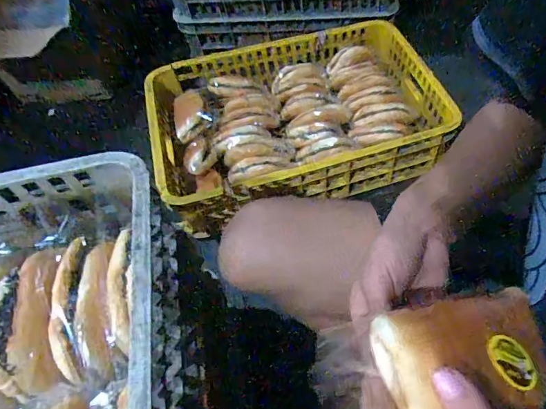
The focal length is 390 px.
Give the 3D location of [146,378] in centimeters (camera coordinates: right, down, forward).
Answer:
(-8.9, 12.5, 29.8)

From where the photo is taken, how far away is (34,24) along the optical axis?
1.038 m

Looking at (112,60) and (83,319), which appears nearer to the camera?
(83,319)

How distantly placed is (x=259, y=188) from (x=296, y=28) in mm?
623

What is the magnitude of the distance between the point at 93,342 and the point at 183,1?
0.961 metres

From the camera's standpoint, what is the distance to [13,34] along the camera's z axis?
40.84 inches

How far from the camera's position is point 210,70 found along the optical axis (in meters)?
1.035

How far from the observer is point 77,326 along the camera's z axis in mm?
395

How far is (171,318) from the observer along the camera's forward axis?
15.80 inches

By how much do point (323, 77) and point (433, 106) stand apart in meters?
0.313

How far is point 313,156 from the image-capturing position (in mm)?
848

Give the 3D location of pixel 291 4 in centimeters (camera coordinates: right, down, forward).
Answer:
(5.8, -55.9, 109.8)

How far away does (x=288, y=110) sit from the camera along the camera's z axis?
3.136ft

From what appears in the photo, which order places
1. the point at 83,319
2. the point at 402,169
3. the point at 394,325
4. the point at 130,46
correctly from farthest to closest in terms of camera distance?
the point at 130,46
the point at 402,169
the point at 83,319
the point at 394,325

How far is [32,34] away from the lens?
105.4 cm

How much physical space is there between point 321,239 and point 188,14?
3.135 feet

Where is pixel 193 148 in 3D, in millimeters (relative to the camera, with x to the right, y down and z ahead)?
(-167, -123, 893)

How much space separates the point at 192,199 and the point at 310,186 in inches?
9.18

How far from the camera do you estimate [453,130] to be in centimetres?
76.7

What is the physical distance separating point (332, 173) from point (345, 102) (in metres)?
0.255

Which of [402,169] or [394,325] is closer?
[394,325]

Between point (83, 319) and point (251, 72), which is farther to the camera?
point (251, 72)

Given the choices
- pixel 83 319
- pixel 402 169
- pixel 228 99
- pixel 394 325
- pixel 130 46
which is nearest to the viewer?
pixel 394 325
